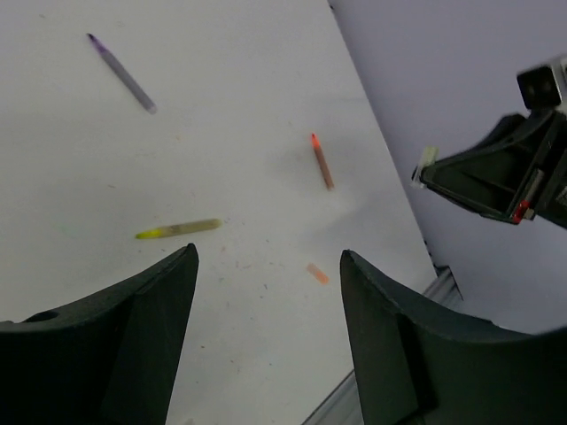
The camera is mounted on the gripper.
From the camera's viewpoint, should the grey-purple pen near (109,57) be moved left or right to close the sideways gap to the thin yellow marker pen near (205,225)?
right
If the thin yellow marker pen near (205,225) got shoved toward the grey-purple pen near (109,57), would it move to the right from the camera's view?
no
